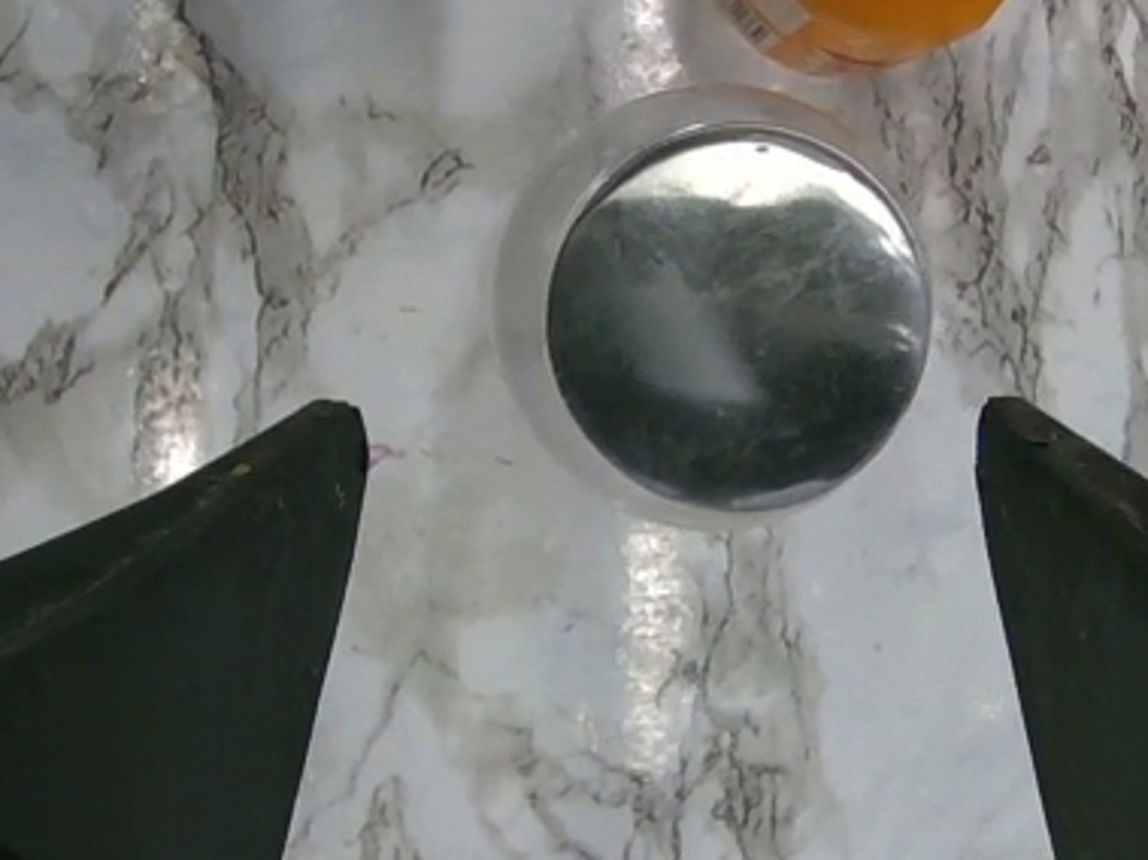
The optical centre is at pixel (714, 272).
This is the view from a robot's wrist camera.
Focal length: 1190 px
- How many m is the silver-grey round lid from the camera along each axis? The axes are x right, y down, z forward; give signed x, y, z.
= (0.003, 0.007, 0.160)
